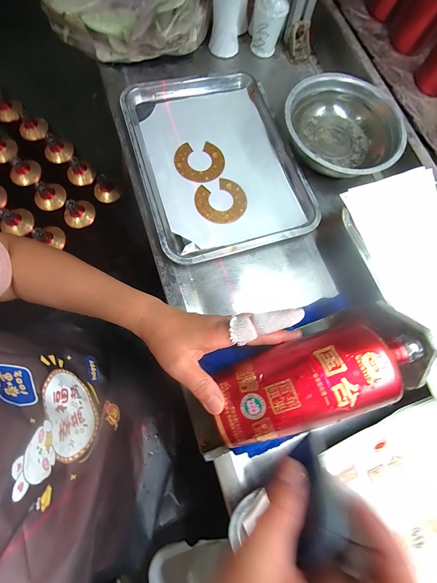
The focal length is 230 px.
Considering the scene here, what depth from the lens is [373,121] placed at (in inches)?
16.10

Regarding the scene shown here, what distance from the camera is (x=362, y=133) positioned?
425mm

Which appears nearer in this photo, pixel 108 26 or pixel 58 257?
pixel 58 257

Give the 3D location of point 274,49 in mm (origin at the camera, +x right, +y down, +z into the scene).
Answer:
(114, -496, 482)

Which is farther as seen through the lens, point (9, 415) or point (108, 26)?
point (108, 26)

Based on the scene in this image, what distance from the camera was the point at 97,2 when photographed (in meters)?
0.380

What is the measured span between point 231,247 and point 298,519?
0.290 metres

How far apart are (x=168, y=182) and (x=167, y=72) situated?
0.886 feet

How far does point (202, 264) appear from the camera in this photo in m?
0.358

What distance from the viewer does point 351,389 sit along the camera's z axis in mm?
202

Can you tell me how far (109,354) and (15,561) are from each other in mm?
237

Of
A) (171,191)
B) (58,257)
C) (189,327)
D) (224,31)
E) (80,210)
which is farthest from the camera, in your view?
(80,210)

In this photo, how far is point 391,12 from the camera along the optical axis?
48.9 centimetres

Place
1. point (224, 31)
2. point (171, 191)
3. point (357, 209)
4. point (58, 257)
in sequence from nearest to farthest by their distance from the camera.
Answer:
1. point (58, 257)
2. point (357, 209)
3. point (171, 191)
4. point (224, 31)

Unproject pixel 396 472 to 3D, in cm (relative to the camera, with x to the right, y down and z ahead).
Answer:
(22.8, 23.1, 30.1)

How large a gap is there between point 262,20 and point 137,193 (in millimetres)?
408

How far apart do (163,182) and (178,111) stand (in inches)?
6.28

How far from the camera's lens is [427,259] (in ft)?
1.148

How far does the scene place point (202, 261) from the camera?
337 mm

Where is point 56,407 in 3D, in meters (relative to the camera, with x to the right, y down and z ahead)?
(-0.155, 0.111, 0.224)

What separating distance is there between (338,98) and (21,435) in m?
0.622

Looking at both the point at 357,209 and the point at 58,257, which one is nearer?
the point at 58,257

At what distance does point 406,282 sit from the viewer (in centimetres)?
34.7
